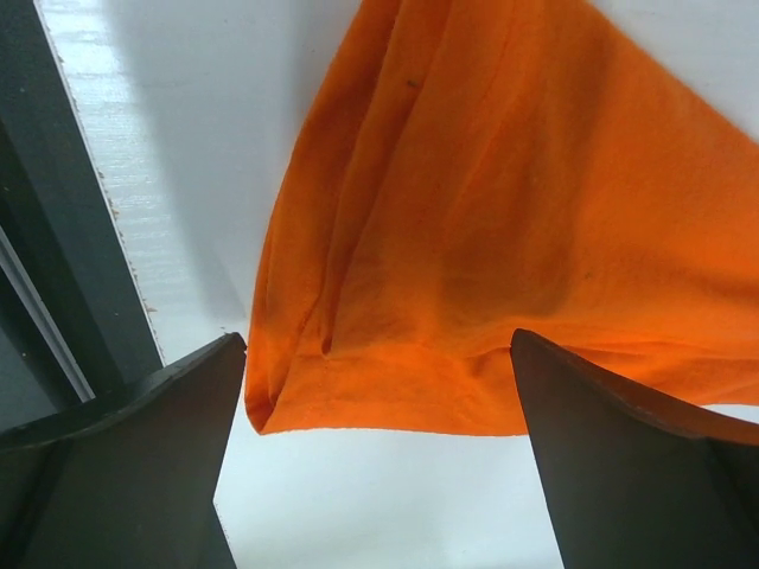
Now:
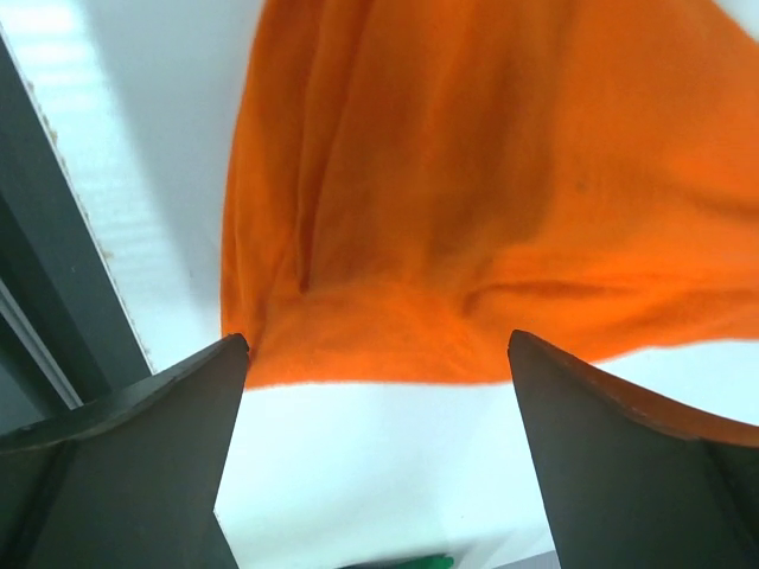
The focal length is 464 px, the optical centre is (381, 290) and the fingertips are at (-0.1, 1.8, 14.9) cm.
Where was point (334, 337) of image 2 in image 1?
[350, 389]
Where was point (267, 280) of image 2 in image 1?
[292, 338]
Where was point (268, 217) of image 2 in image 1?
[297, 286]
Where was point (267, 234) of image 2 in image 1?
[295, 299]
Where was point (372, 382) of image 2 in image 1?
[383, 428]
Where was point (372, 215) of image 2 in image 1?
[394, 290]
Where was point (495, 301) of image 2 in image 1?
[504, 363]
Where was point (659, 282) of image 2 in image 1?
[666, 350]
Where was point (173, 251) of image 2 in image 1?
[209, 309]
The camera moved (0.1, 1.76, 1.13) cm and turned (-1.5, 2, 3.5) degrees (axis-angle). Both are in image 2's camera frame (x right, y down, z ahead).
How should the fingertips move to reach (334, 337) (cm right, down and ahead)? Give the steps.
In image 1: (350, 389)
Lens distortion: small
Corrected for the turn = (350, 389) rotated by (1.5, -2, -3.5) degrees = (340, 379)
Disparity in y = 379 - 337 = 42 px
Pixels from centre = 379 - 290 = 89 px
Depth = (focal length * move down - pixels from centre * move ahead) / disparity = (464 * 1.76 - 89 * 1.13) / 42 = (816.64 - 100.57) / 42 = 716.07 / 42 = 17.0 cm
Right of the camera = (x - centre x) * depth / focal length = (334 - 381) * 17.0 / 464 = -1.7 cm
Down from the camera = (y - centre y) * depth / focal length = (337 - 290) * 17.0 / 464 = 1.7 cm
Offset = (right, down, depth) - fingertips = (-1.7, 1.7, 17.0) - (-0.1, 1.8, 14.9) = (-1.6, -0.1, 2.1) cm
Between the fingers? maybe
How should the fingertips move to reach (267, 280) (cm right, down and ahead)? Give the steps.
In image 1: (292, 338)
Lens distortion: small
Corrected for the turn = (292, 338) rotated by (1.5, -2, -3.5) degrees = (278, 332)
Disparity in y = 332 - 280 = 52 px
Pixels from centre = 332 - 290 = 42 px
Depth = (focal length * move down - pixels from centre * move ahead) / disparity = (464 * 1.76 - 42 * 1.13) / 52 = (816.64 - 47.46) / 52 = 769.18 / 52 = 14.8 cm
Right of the camera = (x - centre x) * depth / focal length = (267 - 381) * 14.8 / 464 = -3.6 cm
Down from the camera = (y - centre y) * depth / focal length = (280 - 290) * 14.8 / 464 = -0.3 cm
Offset = (right, down, depth) - fingertips = (-3.6, -0.3, 14.8) - (-0.1, 1.8, 14.9) = (-3.5, -2.1, -0.1) cm
Between the fingers? no
